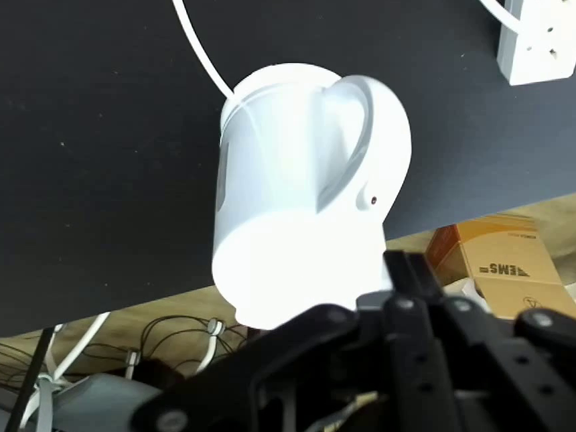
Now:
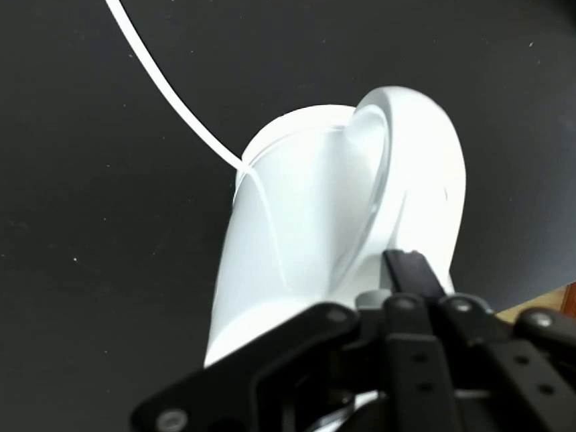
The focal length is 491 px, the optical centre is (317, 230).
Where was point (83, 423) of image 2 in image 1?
[26, 284]
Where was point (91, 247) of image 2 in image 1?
[80, 136]
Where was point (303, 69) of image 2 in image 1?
[299, 34]
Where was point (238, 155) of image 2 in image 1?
[231, 87]
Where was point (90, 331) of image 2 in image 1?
[57, 206]
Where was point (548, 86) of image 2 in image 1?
[466, 86]
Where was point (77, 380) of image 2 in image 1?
[32, 247]
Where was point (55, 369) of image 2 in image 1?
[13, 234]
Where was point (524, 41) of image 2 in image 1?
[458, 53]
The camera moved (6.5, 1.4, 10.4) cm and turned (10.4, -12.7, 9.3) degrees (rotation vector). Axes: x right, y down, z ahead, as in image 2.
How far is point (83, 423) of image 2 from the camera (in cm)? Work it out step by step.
Same point in image 1: (26, 284)
Lens distortion: small
Without the rotation = (26, 284) rotated by (-10.4, 12.7, -9.3) degrees = (167, 403)
Shift in x = 167 - 83 = 84 px
Pixels from centre = 167 - 317 = -150 px
Depth = (focal length * move right - pixels from centre * move ahead) / shift = (491 * 6.5 - (-150) * 10.4) / 84 = (3191.5 - (-1560)) / 84 = 4751.5 / 84 = 56.6 cm
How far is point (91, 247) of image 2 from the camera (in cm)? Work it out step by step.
Same point in image 1: (80, 136)
Lens distortion: small
Without the rotation = (80, 136) rotated by (-10.4, 12.7, -9.3) degrees = (201, 257)
Shift in x = 201 - 91 = 110 px
Pixels from centre = 201 - 317 = -116 px
Depth = (focal length * move right - pixels from centre * move ahead) / shift = (491 * 6.5 - (-116) * 10.4) / 110 = (3191.5 - (-1206.4)) / 110 = 4397.9 / 110 = 40.0 cm
